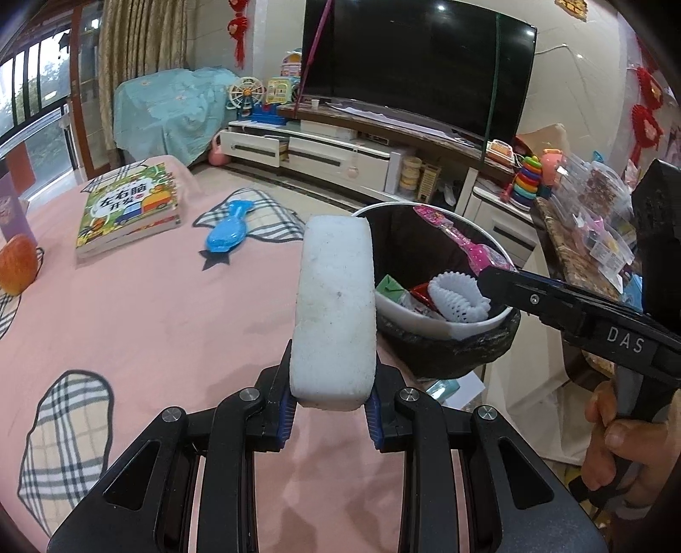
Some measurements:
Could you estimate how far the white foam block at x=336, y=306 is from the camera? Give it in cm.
That's 8.7 cm.
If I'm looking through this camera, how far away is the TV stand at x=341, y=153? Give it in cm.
Approximately 119.1 cm.
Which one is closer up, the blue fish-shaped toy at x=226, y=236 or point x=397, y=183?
Closer: the blue fish-shaped toy at x=226, y=236
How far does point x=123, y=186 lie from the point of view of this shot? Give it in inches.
Approximately 12.3 in.
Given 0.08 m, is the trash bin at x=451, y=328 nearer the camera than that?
no
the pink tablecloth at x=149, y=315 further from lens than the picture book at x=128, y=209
no
